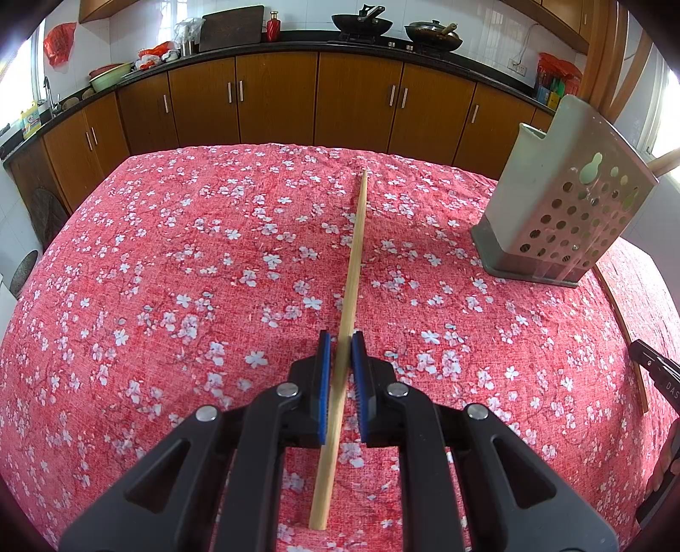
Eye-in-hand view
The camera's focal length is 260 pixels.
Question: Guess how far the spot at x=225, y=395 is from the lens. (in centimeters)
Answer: 10.7cm

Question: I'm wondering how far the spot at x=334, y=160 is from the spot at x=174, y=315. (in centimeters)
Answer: 21.3cm

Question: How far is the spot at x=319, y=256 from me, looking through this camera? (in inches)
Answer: 6.7in

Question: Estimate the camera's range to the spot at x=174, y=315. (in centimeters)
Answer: 13.0cm

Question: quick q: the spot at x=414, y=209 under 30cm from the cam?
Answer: yes

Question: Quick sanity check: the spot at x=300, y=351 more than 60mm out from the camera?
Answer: yes

